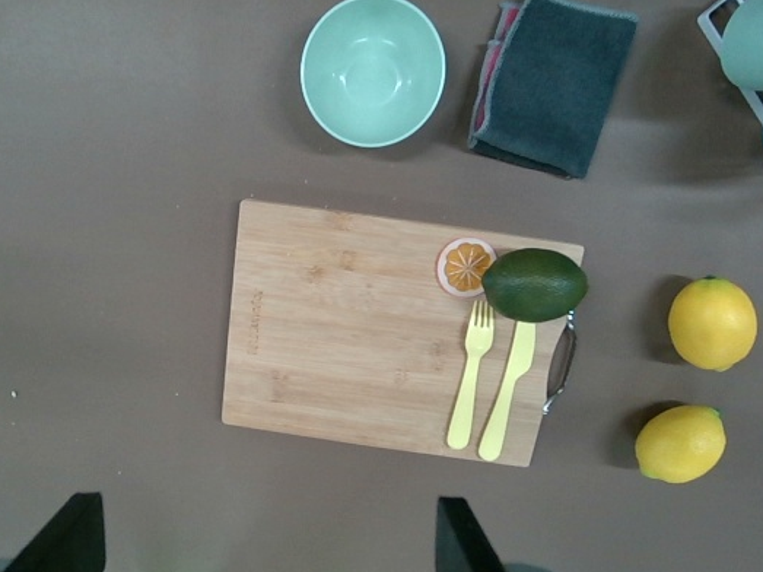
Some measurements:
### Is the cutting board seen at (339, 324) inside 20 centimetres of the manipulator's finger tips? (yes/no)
No.

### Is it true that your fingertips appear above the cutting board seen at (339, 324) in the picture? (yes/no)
No.

